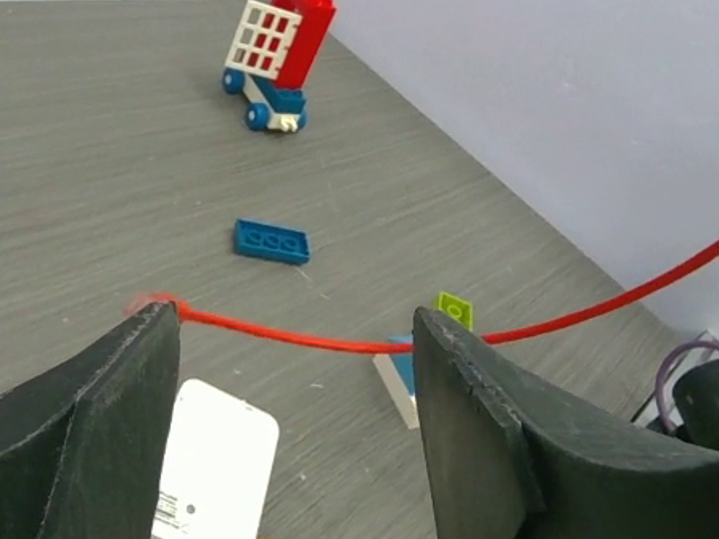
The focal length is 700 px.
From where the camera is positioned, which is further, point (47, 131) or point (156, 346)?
point (47, 131)

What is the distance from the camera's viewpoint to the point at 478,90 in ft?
2.936

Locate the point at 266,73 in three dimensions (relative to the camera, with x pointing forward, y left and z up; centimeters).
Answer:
(68.4, 9.4, 19.7)

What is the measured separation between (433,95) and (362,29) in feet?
0.487

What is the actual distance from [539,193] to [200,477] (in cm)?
61.9

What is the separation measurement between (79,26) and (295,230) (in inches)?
13.64

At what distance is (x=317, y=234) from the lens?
64.0 centimetres

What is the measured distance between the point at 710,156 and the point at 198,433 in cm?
62.2

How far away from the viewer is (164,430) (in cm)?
13.1

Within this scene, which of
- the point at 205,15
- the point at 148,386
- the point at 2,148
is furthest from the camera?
the point at 205,15

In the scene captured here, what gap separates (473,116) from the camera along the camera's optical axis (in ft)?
2.977

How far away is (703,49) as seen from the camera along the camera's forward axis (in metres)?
0.735

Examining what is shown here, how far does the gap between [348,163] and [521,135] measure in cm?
25.3

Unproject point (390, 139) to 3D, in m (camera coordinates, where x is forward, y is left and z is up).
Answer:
(0.829, -0.035, 0.156)

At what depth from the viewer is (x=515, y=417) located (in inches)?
3.41

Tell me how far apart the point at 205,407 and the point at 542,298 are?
0.424 m

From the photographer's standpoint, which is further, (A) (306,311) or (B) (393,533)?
(A) (306,311)

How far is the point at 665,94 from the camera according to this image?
2.519 feet

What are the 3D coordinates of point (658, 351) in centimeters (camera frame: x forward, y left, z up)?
(76.3, -31.5, -8.6)

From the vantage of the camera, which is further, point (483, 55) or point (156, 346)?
point (483, 55)

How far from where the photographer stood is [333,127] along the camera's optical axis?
0.791 metres

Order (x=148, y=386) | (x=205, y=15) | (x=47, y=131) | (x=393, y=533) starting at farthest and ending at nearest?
(x=205, y=15)
(x=47, y=131)
(x=393, y=533)
(x=148, y=386)

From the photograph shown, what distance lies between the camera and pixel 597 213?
84.4cm
